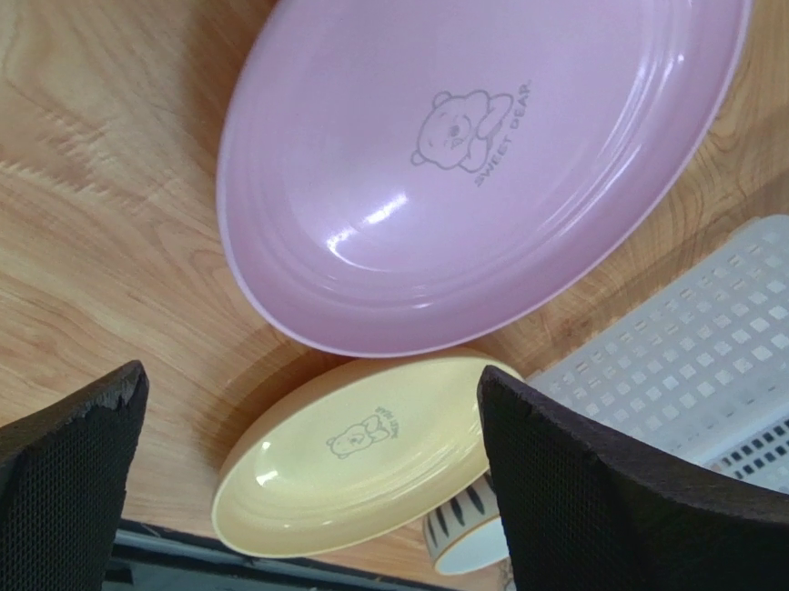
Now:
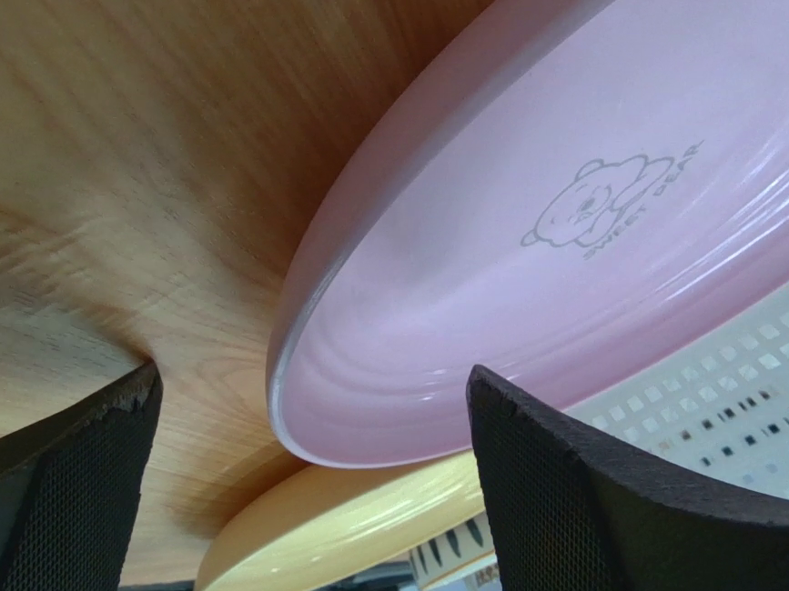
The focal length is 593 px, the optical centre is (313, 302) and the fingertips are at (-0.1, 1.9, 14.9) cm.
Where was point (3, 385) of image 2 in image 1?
[62, 252]
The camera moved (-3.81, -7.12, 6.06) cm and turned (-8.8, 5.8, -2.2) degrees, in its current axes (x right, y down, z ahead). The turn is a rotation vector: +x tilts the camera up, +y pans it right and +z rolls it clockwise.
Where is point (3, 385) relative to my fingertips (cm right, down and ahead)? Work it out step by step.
In image 1: (62, 252)
Lens distortion: small
Corrected for the turn = (62, 252) rotated by (8.8, -5.8, 2.2) degrees = (-16, 142)
Parallax in y = 142 - 385 = -243 px
Pixels from centre = 142 - 302 = -160 px
Depth = (focal length · move down - pixels from centre · move ahead) / parallax = (593 · (-7.12) - (-160) · 6.06) / (-243) = (-4222.16 - (-969.6)) / (-243) = -3252.56 / (-243) = 13.4 cm
Right of the camera = (x - centre x) · depth / focal length = (3 - 313) · 13.4 / 593 = -7.0 cm
Down from the camera = (y - centre y) · depth / focal length = (385 - 302) · 13.4 / 593 = 1.9 cm
From the fingertips = (right, down, depth) - fingertips = (-7.0, 1.9, 13.4) - (-0.1, 1.9, 14.9) = (-6.9, 0.0, -1.5) cm
Between the fingers? no
